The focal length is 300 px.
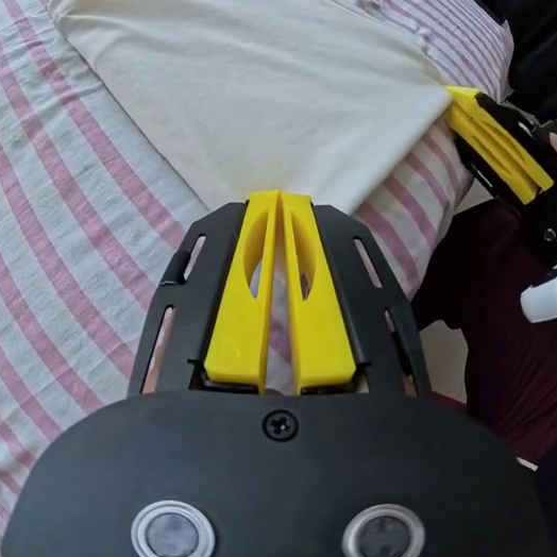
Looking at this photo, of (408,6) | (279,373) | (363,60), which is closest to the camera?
(279,373)

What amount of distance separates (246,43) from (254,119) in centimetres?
10.5

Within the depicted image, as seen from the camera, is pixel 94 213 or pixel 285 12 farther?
pixel 285 12

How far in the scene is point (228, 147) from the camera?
9.57 inches

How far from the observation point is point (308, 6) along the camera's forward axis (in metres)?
0.276

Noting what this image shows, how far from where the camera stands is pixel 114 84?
22.2cm

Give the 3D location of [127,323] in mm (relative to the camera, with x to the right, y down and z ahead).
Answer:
(-115, 40, 217)

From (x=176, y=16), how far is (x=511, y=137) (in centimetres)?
40.8

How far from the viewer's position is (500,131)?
10.09 inches

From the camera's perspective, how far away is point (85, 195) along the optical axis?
0.719 ft

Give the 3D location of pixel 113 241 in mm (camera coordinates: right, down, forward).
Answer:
(-134, -24, 222)

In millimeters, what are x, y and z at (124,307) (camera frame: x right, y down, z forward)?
(-117, 28, 218)

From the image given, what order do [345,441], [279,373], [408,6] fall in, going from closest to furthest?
[345,441] → [279,373] → [408,6]

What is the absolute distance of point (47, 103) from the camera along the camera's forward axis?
0.210 metres

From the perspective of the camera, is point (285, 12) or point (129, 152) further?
point (285, 12)

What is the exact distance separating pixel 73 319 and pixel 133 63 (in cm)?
24.6

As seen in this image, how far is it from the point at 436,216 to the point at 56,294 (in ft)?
1.239

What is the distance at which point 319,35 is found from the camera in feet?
0.897

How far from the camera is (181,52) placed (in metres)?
0.235

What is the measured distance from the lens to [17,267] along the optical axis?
198 millimetres

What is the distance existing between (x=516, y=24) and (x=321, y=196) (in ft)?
5.721

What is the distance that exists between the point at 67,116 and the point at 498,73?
2.552ft

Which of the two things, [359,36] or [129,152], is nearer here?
[129,152]
